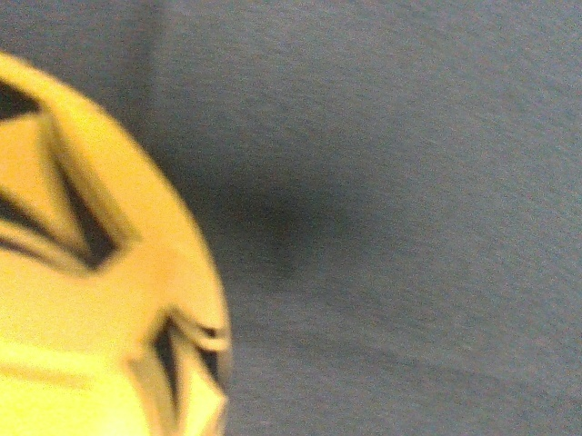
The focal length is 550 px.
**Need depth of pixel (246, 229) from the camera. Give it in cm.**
It's 19.9 centimetres away.

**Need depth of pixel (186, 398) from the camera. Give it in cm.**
It's 10.6 centimetres away.

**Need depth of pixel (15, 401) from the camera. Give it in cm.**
It's 7.6 centimetres away.

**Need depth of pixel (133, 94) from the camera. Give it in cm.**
It's 19.9 centimetres away.

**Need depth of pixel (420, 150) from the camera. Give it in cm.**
It's 19.7 centimetres away.

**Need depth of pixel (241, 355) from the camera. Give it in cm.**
It's 19.9 centimetres away.

